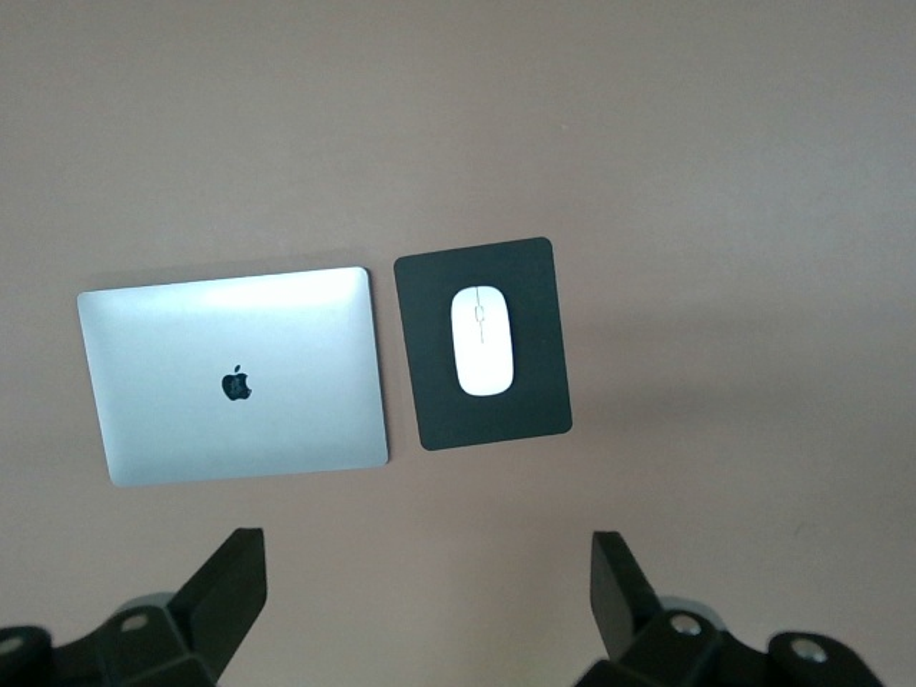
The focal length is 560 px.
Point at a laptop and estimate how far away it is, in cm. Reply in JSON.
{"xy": [226, 378], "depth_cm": 58.2}
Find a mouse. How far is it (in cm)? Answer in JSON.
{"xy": [481, 337], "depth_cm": 56.5}
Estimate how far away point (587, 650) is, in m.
0.633
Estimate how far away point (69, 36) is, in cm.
54.3
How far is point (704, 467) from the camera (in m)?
0.603
